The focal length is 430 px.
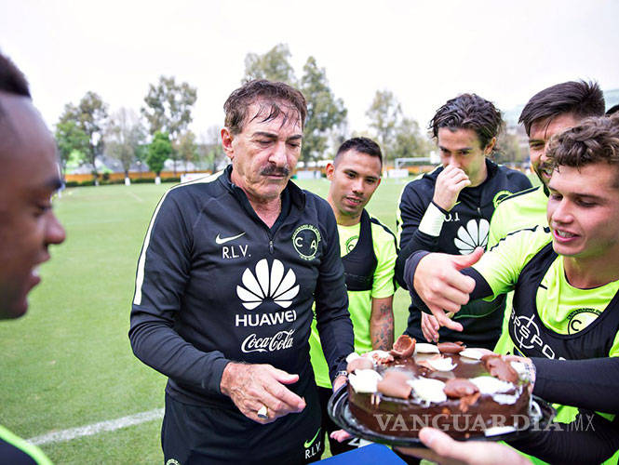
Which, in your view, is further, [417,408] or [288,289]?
[288,289]

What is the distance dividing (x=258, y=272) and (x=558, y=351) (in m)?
1.30

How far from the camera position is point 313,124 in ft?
211

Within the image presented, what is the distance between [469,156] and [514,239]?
1.14m

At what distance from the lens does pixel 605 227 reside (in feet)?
5.11

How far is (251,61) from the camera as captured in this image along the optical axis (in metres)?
64.0

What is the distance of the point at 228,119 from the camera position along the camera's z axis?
222cm

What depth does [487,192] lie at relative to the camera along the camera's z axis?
315 cm

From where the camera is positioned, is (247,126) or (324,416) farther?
(324,416)

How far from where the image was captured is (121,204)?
2562 cm

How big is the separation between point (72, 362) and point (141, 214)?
613 inches

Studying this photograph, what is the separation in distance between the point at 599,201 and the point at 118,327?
6210mm

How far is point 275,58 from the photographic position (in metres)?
63.0

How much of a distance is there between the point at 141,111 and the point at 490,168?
80624 mm

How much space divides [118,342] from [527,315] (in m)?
5.31

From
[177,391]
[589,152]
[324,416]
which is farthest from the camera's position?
[324,416]

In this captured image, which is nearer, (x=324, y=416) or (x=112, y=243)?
(x=324, y=416)

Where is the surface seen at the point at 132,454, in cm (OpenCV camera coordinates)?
(-143, 179, 345)

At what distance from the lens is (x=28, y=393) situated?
436cm

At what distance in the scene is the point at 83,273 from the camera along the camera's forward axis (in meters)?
9.20

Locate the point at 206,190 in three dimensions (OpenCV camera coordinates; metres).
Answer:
(-0.51, -0.21, 2.10)

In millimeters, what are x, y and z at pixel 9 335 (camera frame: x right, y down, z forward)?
(-4169, 1431, 5941)

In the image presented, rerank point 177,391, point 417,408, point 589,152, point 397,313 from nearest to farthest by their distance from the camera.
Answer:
point 417,408, point 589,152, point 177,391, point 397,313
